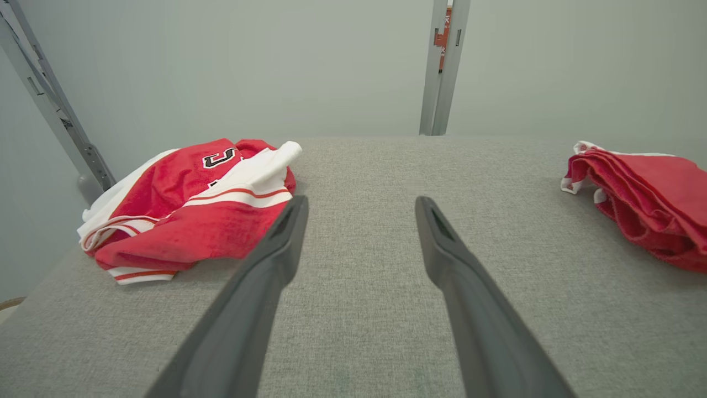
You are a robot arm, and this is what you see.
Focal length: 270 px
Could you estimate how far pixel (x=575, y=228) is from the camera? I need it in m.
0.248 m.

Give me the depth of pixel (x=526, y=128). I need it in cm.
74.5 cm.

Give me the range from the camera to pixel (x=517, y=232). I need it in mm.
245 mm.

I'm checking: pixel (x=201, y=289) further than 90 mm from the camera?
Yes.

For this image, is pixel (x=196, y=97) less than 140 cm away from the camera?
Yes.

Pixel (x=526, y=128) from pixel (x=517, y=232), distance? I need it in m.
0.638 m.

